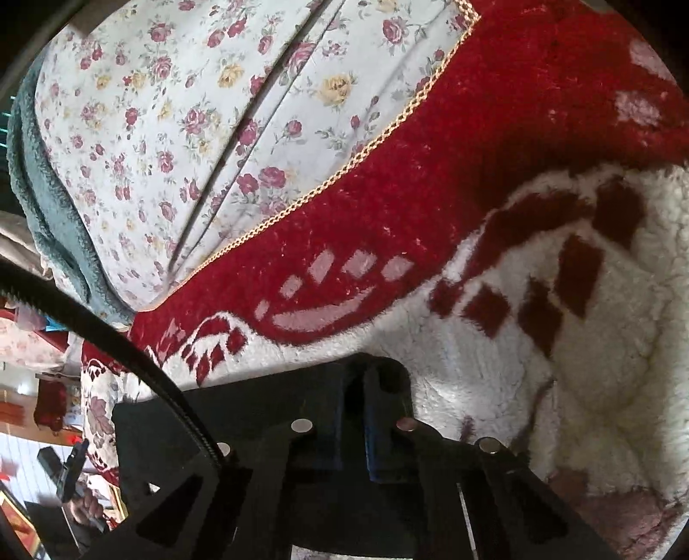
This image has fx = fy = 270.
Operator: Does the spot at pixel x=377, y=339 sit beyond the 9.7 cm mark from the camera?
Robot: yes
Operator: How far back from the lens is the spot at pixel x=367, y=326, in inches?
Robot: 5.8 in.
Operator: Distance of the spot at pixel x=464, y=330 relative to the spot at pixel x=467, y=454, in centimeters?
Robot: The distance is about 6.8 cm.
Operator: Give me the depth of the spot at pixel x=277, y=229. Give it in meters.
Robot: 0.238 m from the camera.
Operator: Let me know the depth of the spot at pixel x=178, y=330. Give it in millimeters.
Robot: 282 mm or so.
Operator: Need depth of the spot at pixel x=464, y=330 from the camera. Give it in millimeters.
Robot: About 120 mm.
